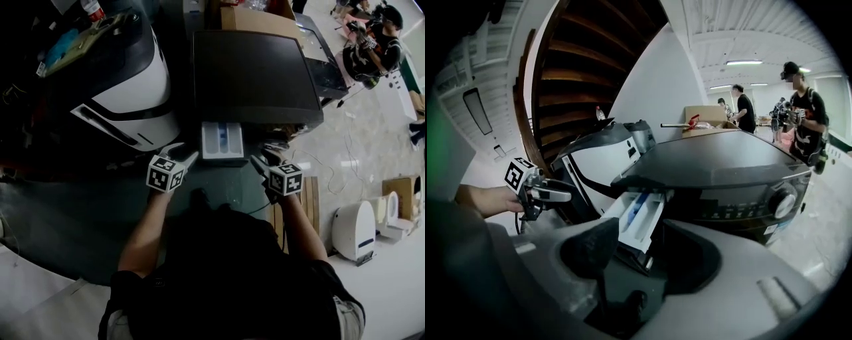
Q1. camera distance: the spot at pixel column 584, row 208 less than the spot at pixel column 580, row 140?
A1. No.

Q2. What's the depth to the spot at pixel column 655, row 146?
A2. Approx. 65.6 cm.

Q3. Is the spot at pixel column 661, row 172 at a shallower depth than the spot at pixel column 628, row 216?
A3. No.

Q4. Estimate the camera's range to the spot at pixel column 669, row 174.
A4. Approx. 27.9 cm.

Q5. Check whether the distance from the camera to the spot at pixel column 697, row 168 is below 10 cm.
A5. No.

